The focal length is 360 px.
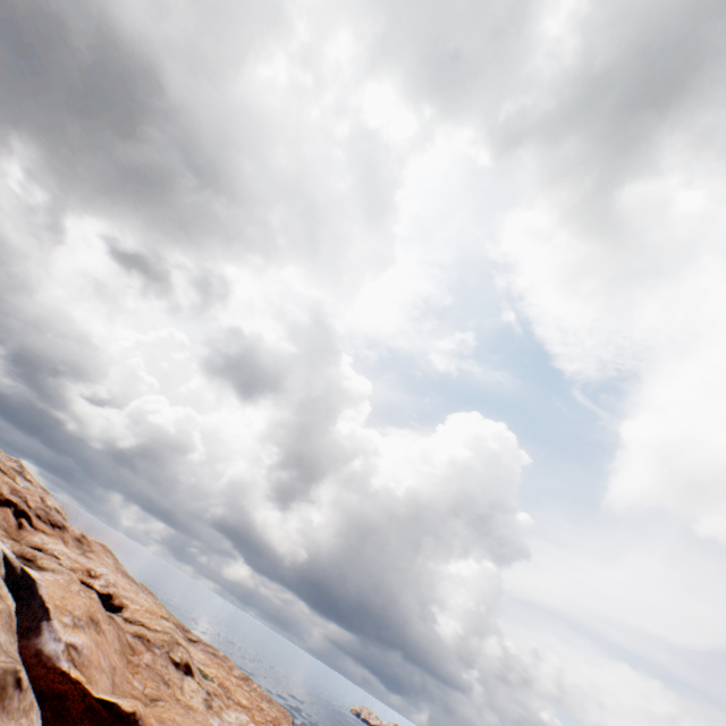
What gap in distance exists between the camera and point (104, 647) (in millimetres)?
24547

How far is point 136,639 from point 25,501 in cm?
2400

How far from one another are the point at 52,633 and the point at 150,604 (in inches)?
1214

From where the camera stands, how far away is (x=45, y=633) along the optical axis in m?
20.7

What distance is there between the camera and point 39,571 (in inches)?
985

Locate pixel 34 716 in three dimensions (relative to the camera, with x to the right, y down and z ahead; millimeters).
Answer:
(-14348, 15438, 15859)

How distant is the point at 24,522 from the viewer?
39531mm

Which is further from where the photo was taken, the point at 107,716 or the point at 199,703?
the point at 199,703

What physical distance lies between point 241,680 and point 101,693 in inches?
1450

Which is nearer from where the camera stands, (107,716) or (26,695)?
(26,695)

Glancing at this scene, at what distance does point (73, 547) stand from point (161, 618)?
59.6ft

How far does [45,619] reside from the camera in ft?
69.6

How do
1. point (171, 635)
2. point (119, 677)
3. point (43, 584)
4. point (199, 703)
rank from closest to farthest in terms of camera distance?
point (43, 584) → point (119, 677) → point (199, 703) → point (171, 635)

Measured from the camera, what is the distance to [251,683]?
50656 millimetres

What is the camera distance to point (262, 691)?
50.7 m

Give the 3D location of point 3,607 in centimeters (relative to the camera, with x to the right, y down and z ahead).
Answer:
(-1828, 1245, 1848)

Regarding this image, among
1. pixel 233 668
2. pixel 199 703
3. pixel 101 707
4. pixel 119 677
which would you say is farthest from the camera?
pixel 233 668

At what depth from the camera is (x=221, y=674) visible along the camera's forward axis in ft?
156

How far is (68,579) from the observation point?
85.8 feet

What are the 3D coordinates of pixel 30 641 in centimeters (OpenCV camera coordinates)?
(-1846, 1544, 2012)

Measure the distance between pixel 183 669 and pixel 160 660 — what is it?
280 cm

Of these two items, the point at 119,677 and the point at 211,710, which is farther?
the point at 211,710

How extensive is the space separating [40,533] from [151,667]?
927 inches
